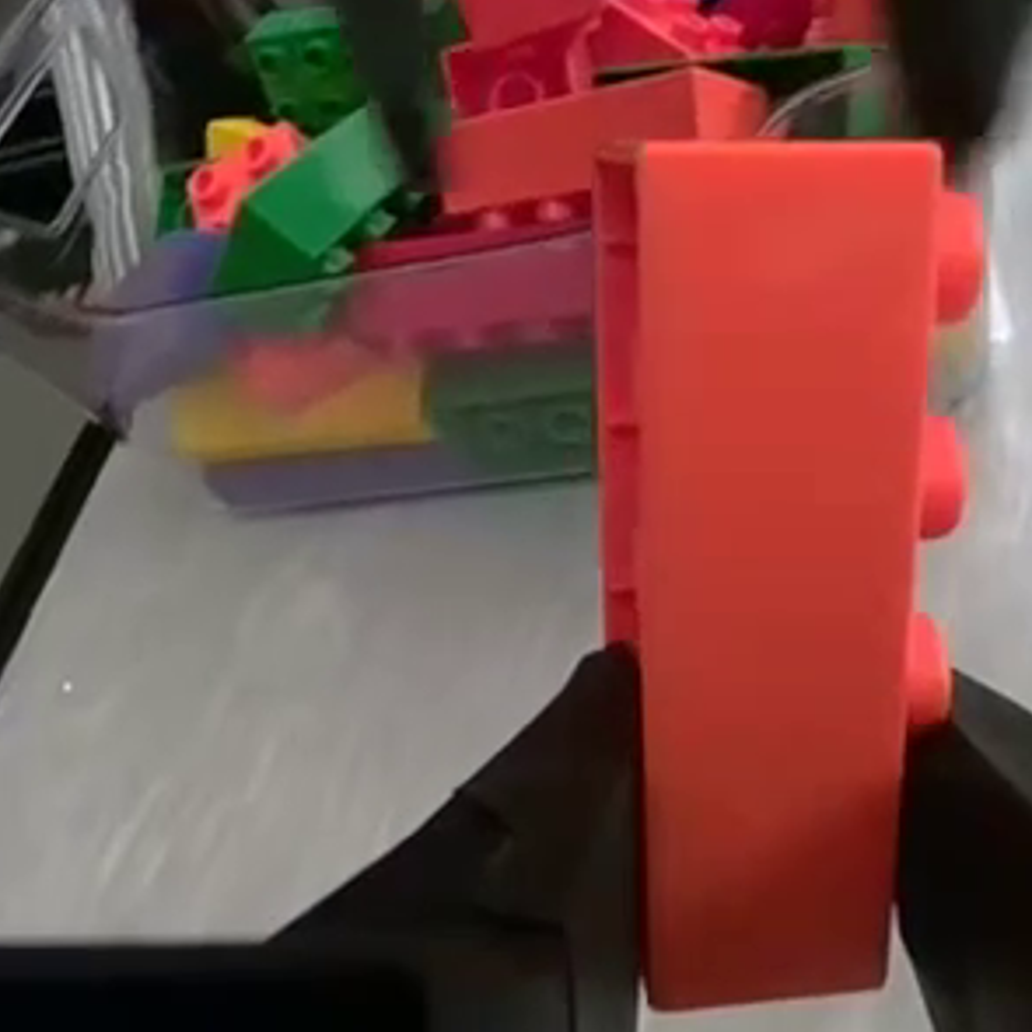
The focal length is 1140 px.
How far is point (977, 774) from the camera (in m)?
0.08
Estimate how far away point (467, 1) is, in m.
0.26
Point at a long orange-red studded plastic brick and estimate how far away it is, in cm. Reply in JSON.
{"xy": [760, 550], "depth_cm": 8.4}
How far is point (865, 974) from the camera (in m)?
0.09
